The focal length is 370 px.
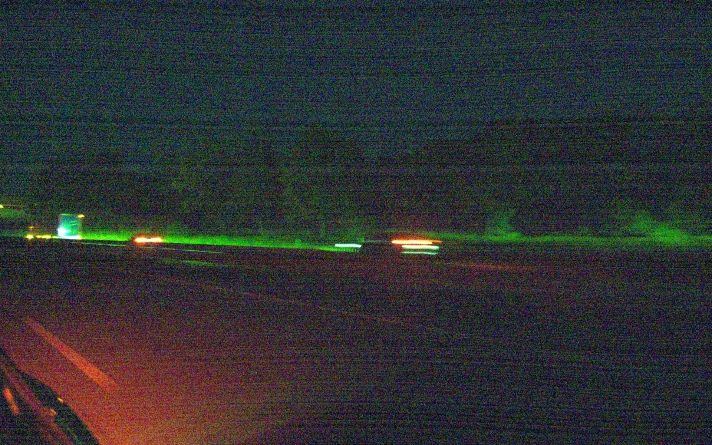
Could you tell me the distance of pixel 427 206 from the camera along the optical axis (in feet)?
161

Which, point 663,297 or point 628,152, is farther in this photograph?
point 628,152

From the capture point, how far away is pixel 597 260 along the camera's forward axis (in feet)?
62.8

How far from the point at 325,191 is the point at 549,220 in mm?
24336

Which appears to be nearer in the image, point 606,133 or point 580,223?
point 580,223

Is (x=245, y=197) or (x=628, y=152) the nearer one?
(x=245, y=197)

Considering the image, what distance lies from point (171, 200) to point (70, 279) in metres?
70.8

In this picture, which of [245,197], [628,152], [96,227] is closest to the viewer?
[245,197]

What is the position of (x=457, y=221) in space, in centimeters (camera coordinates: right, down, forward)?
(1339, 2, 4611)

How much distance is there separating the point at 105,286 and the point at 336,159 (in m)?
33.8

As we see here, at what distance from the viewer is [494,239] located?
3238 centimetres

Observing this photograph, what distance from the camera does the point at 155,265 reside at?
13.8 m

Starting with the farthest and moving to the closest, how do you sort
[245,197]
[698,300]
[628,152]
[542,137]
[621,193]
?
[628,152] > [542,137] > [245,197] > [621,193] > [698,300]

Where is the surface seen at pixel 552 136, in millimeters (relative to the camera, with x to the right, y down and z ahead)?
(38315, -15627, 70184)

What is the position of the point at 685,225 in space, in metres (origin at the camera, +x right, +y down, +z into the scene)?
(31.05, 0.37, 34.29)

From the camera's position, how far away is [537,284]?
5138 mm

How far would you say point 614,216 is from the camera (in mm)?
33616

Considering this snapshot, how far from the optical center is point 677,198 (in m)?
34.5

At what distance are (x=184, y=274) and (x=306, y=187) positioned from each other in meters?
33.4

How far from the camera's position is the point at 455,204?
1809 inches

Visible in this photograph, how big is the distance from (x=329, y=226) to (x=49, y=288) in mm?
46177

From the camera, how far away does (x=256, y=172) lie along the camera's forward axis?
52.5 meters

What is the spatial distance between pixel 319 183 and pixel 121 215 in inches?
2280
